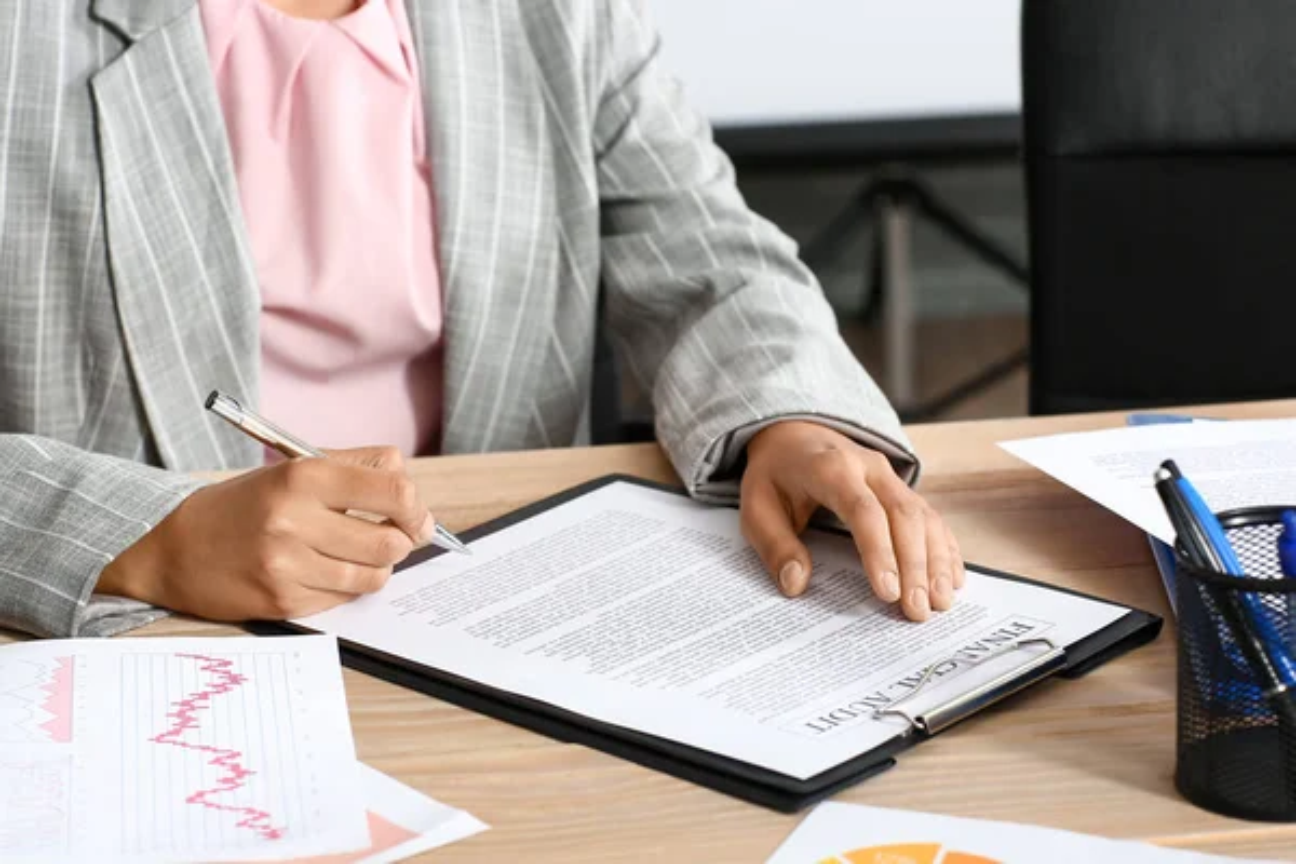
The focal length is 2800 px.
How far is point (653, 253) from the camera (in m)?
1.77
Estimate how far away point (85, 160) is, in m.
1.62
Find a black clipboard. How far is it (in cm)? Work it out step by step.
Pixel: (666, 748)
Opposite edges: (251, 625), (1152, 638)
Span in the image = sqrt((1152 - 251)^2 + (638 - 625)^2) = 901 px
Physical span ≈ 38.0 cm
Distance from the camera = focal length * physical span / span in the image = 2800 * 38.0 / 901 = 118.1 cm
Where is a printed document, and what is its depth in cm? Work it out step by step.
Pixel: (703, 631)
Opposite edges: (307, 618), (1117, 618)
Span in the image = 1117 - 307 = 810 px
Physical span ≈ 36.7 cm
Distance from the camera = focal length * physical span / span in the image = 2800 * 36.7 / 810 = 126.9 cm
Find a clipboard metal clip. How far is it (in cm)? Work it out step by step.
Pixel: (981, 690)
Opposite edges: (873, 718), (1065, 651)
Span in the image = sqrt((1065 - 873)^2 + (718 - 651)^2) = 203 px
Physical span ≈ 8.6 cm
Distance from the camera = focal length * physical span / span in the image = 2800 * 8.6 / 203 = 118.6 cm
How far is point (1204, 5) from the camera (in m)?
1.81
